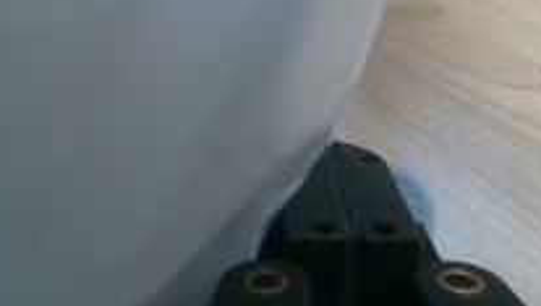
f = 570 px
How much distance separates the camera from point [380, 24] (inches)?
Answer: Looks like 7.3 in.
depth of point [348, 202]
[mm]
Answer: I'd say 86 mm.
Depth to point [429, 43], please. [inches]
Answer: I'd estimate 7.0 in.
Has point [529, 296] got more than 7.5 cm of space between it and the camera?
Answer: Yes.
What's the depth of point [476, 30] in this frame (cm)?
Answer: Depth: 17.8 cm.
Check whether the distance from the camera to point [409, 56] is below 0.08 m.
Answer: No.
